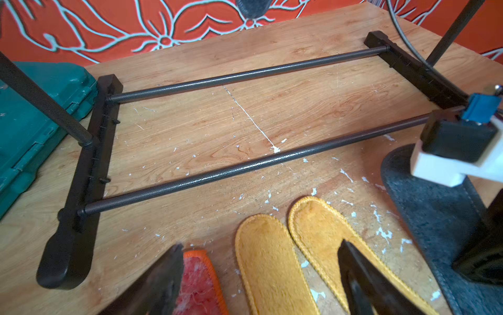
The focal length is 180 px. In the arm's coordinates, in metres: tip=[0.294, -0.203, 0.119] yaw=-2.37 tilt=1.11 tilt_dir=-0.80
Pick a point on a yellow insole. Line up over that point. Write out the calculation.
Yellow insole: pixel (278, 293)
Spot straight below the gripper: (255, 271)
Error right in the picture: about 0.021 m
Error up in the picture: about -0.017 m
Picture right, in the arm's axes = (cos(yaw), sin(yaw)) = (cos(-2.37), sin(-2.37)) = (-0.717, -0.697)
Picture up, in the arm's axes = (-sin(yaw), cos(yaw)) = (0.697, -0.717)
Move = error right * picture right + error up * picture up = 0.021 * (-0.717, -0.697) + (-0.017) * (0.697, -0.717) = (-0.027, -0.002) m
Target = tip + move = (0.294, -0.203) + (-0.027, -0.002) = (0.267, -0.205) m
Length of the move = sqrt((-0.027)^2 + (-0.002)^2) = 0.027 m
Lined up to begin with (within 0.02 m)? 0.027 >= 0.02, so no
